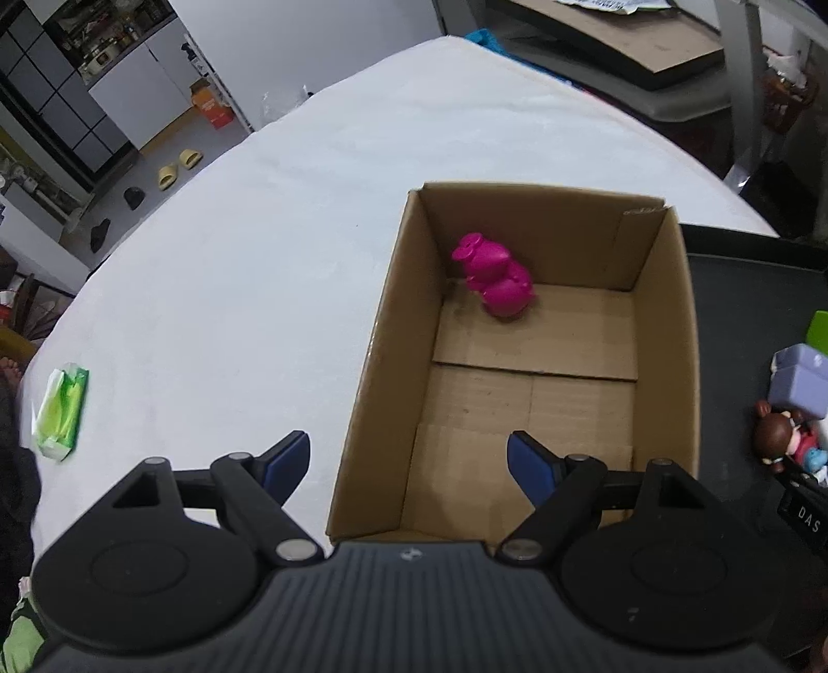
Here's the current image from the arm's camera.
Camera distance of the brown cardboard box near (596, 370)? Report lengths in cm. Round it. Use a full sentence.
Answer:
In this image, the depth of the brown cardboard box near (596, 370) is roughly 22 centimeters.
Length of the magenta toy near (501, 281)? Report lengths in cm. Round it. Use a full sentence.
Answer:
The span of the magenta toy near (501, 281) along its longest direction is 6 centimeters.
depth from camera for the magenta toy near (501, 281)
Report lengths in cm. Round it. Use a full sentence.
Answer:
Along the camera's viewing axis, the magenta toy near (501, 281) is 23 centimeters out.
